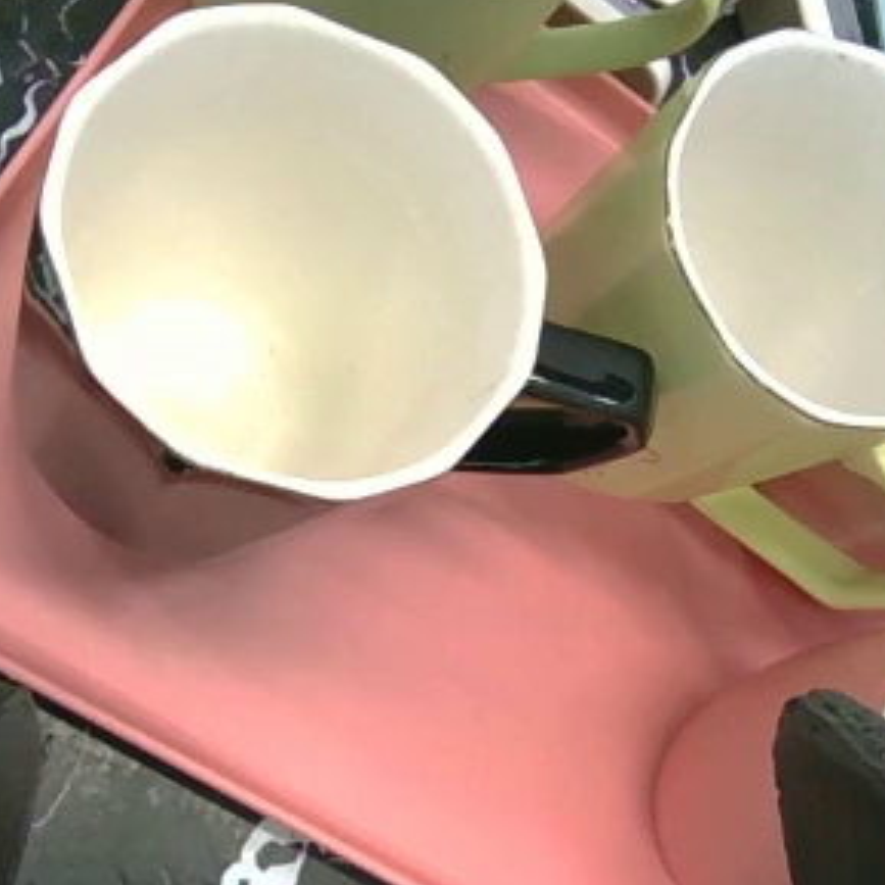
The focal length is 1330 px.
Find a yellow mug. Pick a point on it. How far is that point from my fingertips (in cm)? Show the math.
Where the fingertips would meet: pixel (397, 716), depth ≈ 14.9 cm
Yellow mug: pixel (785, 246), depth ≈ 30.1 cm
Forward = object depth - fingertip depth = 30.1 - 14.9 = 15.2 cm
Right of the fingertips ≈ 8.0 cm
Down from the fingertips ≈ -8.9 cm
Total distance = √(forward² + right² + down²) = √(15.2² + 8.0² + (-8.9)²) = 19.3 cm
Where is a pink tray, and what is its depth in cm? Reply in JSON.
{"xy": [414, 675], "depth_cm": 32.6}
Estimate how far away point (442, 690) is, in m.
0.328
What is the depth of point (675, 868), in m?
0.337
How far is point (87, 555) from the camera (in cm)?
30.0
